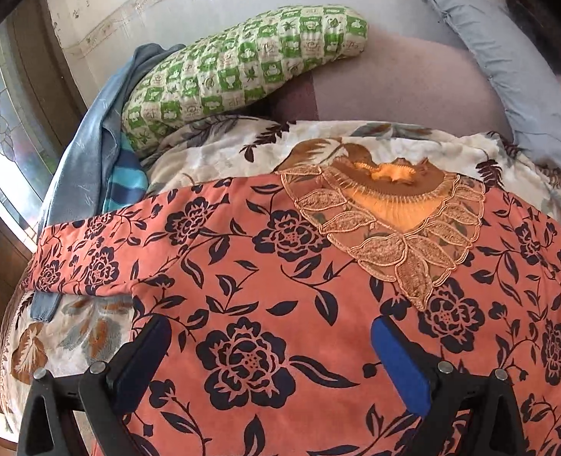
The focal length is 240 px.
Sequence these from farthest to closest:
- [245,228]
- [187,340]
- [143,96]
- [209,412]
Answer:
1. [143,96]
2. [245,228]
3. [187,340]
4. [209,412]

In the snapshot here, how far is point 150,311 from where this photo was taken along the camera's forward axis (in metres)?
0.174

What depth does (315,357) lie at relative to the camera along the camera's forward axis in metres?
0.147

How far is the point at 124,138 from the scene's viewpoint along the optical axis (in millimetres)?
352

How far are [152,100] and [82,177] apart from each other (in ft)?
0.649

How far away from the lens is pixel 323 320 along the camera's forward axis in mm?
169

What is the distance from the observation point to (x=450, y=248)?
0.195m

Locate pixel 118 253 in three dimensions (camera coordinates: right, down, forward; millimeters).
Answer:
(-207, 29, 250)

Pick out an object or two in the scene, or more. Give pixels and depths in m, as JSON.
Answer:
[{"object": "green checked pillow", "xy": [239, 66], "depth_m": 0.326}, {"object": "cream fleece blanket", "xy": [216, 158], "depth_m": 0.377}]

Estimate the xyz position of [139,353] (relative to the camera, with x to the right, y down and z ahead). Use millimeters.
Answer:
(-56, 49, 71)

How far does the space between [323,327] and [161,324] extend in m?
0.118

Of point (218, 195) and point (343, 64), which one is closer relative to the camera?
point (218, 195)

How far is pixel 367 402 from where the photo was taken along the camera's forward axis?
11.6 centimetres

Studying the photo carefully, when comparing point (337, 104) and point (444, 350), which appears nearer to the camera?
point (444, 350)

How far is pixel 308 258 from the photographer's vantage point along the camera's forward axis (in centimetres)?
21.3

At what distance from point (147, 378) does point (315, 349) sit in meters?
0.117

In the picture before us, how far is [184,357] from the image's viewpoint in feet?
0.500
